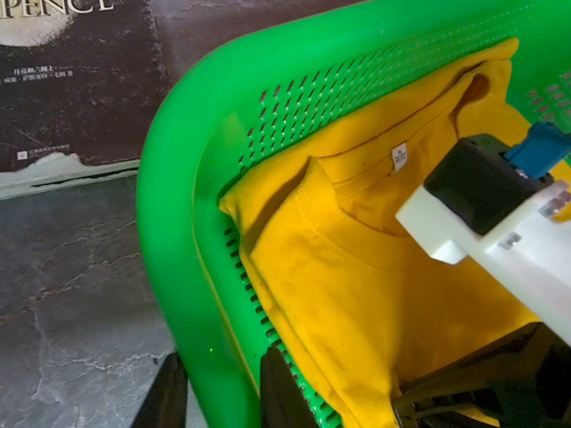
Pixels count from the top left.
Need depth of the mustard-yellow t-shirt @ (353,296) from the camera. A rough figure will do.
Answer:
around 20 cm
What's the depth to the dark book @ (17,49)? A rough figure will do.
Answer:
around 15 cm
Is point (305,189) further back in the scene than point (538,141)? True or false?
Answer:
true
What's the distance from my viewpoint to point (549,148)? A rough figure will do.
Answer:
around 16 cm
Does the camera see point (338,309) at a greater distance than point (411,4)? True or false?
Answer:
true
the depth at point (7,174)? A rough figure will do.
Answer:
around 14 cm
Estimate depth: point (319,199). A rough figure will do.
Answer:
around 20 cm
